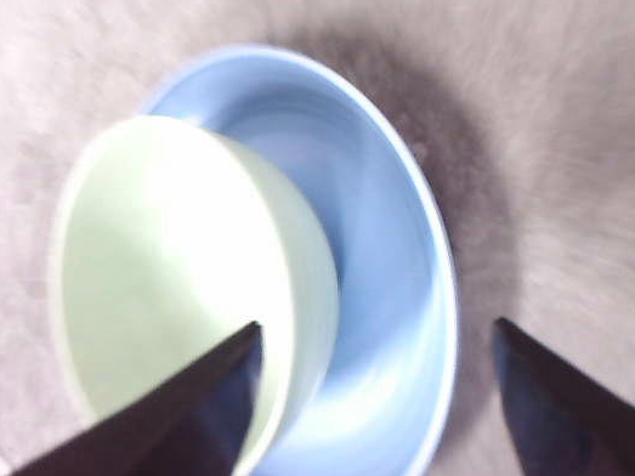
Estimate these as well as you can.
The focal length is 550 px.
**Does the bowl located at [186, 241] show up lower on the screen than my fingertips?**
No.

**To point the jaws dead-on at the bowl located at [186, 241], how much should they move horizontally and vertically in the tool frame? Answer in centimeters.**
Left: 8.7cm, down: 3.4cm.

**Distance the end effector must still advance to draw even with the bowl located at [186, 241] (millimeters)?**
Around 125mm.

